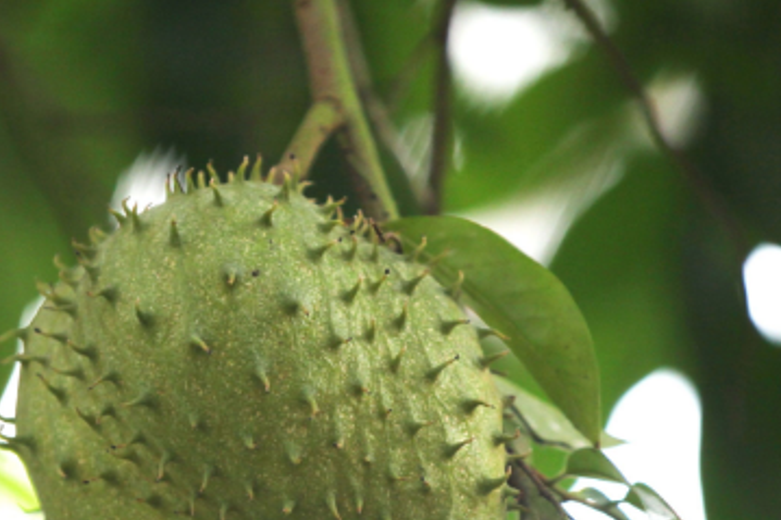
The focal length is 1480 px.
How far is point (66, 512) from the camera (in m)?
0.42
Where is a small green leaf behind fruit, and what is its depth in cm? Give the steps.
Position in the image: (516, 307)
Edges: (431, 216), (599, 440)
Span in the image = √((599 - 431)² + (440 - 216)²) = 280 px
True span ≈ 8.0 cm
Depth = focal length · true span / span in the image = 1480 · 8.0 / 280 = 42.3 cm
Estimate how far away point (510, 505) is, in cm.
40.8
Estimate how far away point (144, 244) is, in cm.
41.3
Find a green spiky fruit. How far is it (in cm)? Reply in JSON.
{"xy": [264, 431], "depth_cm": 38.1}
